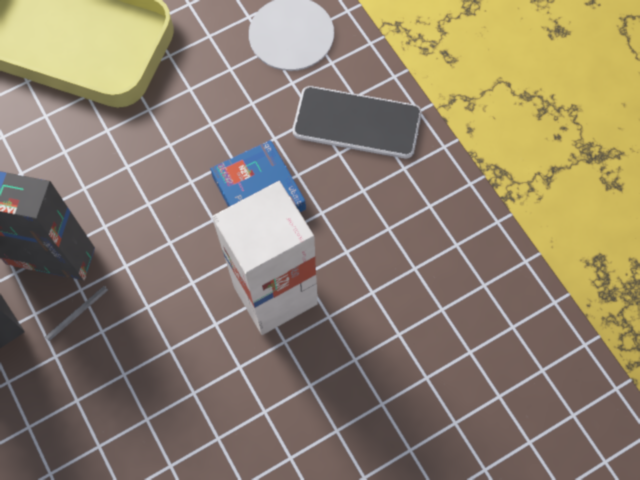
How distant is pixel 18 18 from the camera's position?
1147mm

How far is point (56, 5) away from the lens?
3.785 feet

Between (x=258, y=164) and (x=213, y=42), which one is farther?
(x=213, y=42)

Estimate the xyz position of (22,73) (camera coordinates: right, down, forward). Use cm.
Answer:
(-35.9, -20.1, 110.8)

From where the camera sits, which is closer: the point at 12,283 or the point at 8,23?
the point at 12,283

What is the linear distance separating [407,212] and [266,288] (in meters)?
0.243

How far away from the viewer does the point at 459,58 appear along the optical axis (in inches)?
84.37

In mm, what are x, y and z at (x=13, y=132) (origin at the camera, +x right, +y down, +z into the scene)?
(-364, -128, 1091)

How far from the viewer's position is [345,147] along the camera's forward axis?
1076 millimetres

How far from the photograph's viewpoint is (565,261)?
76.93 inches

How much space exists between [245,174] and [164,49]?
0.210m

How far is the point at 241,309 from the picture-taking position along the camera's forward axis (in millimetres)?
1006

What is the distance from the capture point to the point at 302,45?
1.126m

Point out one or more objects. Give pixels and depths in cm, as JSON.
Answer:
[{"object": "box", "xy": [269, 256], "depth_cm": 81.3}]

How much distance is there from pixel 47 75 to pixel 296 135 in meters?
0.304

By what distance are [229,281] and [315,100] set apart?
24.4 centimetres

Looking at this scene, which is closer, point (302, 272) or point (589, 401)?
point (302, 272)

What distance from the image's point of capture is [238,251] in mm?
816
